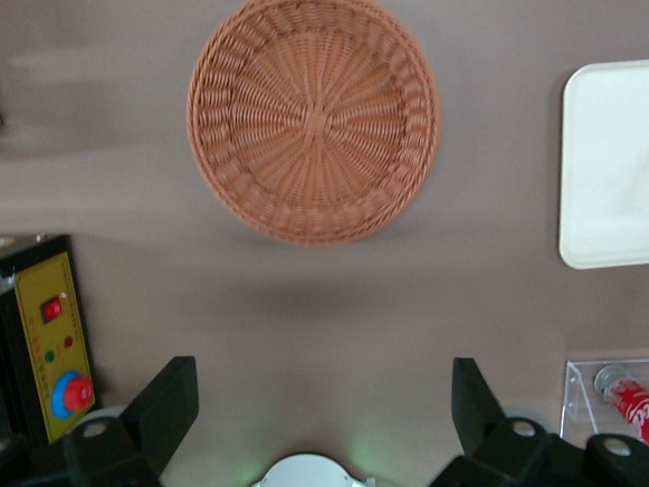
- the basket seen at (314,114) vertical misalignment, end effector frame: Up: 12.5 cm
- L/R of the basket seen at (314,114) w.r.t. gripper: Left
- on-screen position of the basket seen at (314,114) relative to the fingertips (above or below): Above
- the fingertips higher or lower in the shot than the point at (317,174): Lower
